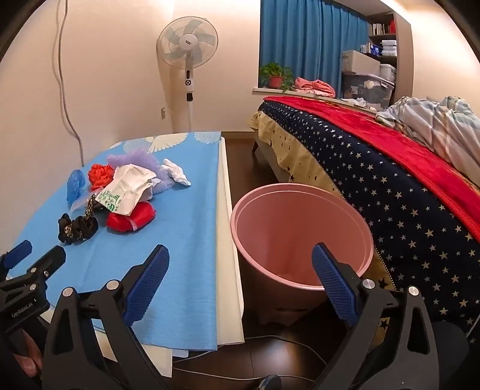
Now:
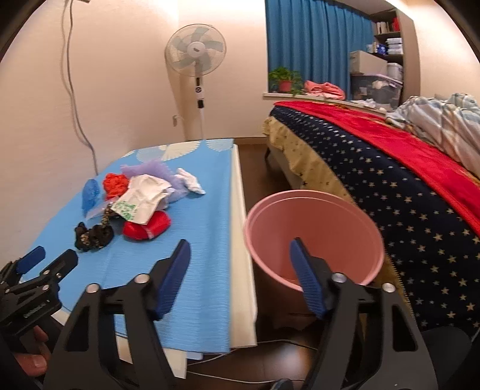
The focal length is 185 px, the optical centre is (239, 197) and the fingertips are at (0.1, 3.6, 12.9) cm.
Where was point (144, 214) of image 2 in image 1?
[128, 204]
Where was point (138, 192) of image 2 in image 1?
[122, 182]
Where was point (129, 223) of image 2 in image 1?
[113, 214]
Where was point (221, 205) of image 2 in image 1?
[207, 196]
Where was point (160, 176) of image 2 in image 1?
[145, 166]
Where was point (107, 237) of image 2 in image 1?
[91, 229]
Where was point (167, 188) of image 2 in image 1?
[152, 179]
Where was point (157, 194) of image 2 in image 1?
[142, 185]
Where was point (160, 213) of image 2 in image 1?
[144, 204]
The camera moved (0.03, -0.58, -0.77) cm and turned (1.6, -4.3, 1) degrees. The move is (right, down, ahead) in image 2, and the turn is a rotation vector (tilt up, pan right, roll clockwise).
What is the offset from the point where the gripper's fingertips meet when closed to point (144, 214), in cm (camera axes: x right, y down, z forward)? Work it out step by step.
Match in image 1: (128, 204)
Lens distortion: too large to triangulate
Depth by eye: about 24.9 cm
Right of the camera: about -14.1 cm
Down from the camera: about 2.5 cm
From the fingertips = (right, down, depth) - fingertips = (-14.1, 2.5, 24.9) - (0.1, 3.6, 12.9) = (-14.2, -1.1, 12.0) cm
Would the fingertips close on that exact spot? no
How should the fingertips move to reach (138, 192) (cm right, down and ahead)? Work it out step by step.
Match in image 1: (122, 182)
Lens distortion: too large to triangulate
Depth by eye: about 27.9 cm
Right of the camera: about -17.2 cm
Down from the camera: about -0.9 cm
From the fingertips = (right, down, depth) - fingertips = (-17.2, -0.9, 27.9) - (0.1, 3.6, 12.9) = (-17.3, -4.5, 15.0) cm
Would the fingertips close on that exact spot? no
